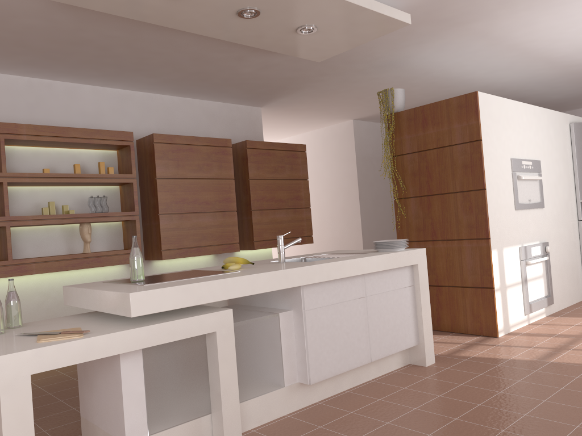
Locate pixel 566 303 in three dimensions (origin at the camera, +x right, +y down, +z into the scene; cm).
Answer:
(275, 86, 504)

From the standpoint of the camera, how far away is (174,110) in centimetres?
534

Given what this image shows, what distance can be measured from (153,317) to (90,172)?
2727 millimetres

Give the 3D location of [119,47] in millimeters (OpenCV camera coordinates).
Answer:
(-1318, -1314, 3877)

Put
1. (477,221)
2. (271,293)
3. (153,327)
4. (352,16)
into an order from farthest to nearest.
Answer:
(477,221), (352,16), (271,293), (153,327)

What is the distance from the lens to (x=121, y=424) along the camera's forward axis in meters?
2.17

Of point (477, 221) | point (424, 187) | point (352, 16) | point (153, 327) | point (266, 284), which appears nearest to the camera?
point (153, 327)

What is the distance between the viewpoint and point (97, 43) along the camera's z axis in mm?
3776

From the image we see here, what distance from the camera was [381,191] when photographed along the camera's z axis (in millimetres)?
7625

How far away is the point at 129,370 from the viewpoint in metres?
2.17

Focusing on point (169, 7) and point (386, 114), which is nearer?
point (169, 7)

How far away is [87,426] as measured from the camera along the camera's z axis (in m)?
2.48

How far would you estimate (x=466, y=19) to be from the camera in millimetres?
3858

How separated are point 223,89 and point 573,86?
14.3 feet

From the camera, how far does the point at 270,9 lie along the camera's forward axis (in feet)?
10.1

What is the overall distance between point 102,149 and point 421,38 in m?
3.02

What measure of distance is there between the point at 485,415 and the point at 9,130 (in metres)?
3.85

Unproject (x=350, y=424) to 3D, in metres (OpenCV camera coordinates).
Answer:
(0.30, 1.04, 2.54)

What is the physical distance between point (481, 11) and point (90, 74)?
326 cm

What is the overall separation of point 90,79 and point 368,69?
2.61 metres

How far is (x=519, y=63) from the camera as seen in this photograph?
5.14 metres

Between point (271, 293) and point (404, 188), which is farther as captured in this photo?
point (404, 188)

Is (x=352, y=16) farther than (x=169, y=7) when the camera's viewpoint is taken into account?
Yes
